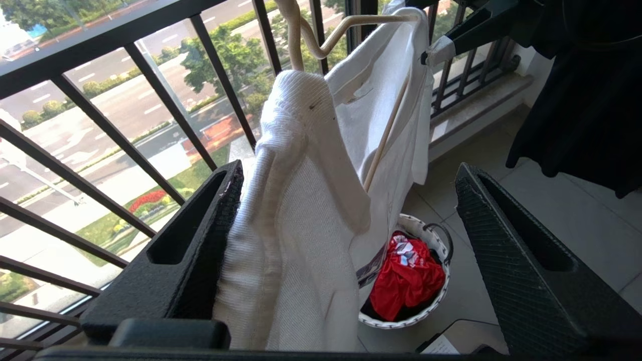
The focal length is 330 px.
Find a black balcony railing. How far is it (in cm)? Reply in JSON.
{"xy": [41, 66], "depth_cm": 54.7}
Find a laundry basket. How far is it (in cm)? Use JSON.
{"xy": [409, 224], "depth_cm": 115.3}
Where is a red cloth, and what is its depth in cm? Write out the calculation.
Location: (411, 279)
Opposite edges: (398, 312), (424, 242)
Span in the image = √((424 − 398)² + (312 − 242)²) = 75 px
Physical span ≈ 24.2 cm
Distance from the camera = focal length × physical span / span in the image = 330 × 24.2 / 75 = 106.5 cm
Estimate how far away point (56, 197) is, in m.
0.786
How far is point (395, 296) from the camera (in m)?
1.017
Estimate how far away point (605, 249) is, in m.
1.323
